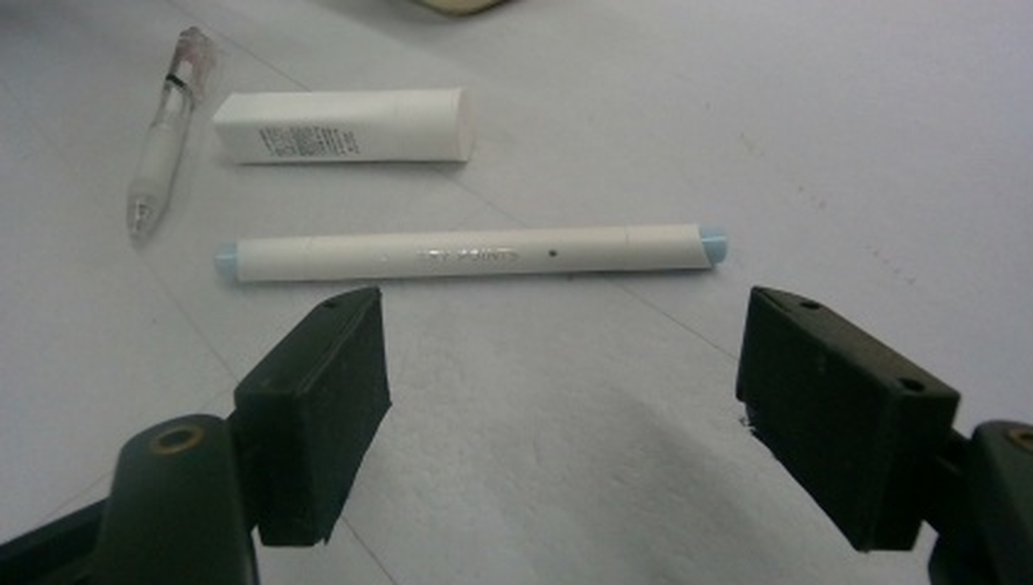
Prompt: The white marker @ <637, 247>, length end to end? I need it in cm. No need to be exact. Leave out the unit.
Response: 15

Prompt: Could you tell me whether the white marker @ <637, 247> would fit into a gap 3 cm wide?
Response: yes

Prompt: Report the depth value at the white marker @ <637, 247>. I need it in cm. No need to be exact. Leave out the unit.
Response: 15

